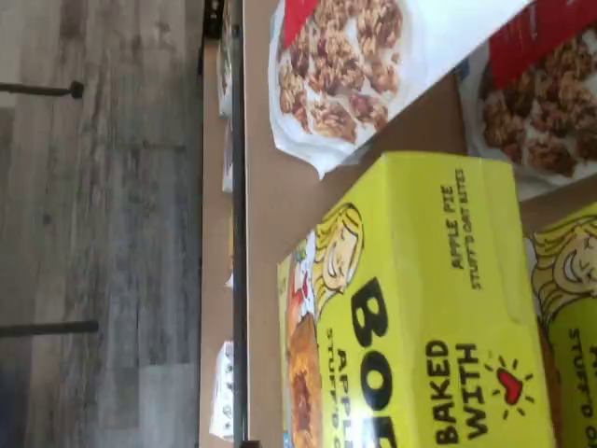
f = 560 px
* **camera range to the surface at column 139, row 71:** 1.164 m
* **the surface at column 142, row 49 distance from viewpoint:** 1.184 m
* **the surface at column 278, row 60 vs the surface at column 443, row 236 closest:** the surface at column 443, row 236
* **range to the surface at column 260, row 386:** 0.299 m
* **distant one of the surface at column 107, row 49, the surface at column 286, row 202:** the surface at column 107, row 49
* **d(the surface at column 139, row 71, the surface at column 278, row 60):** 0.929 m
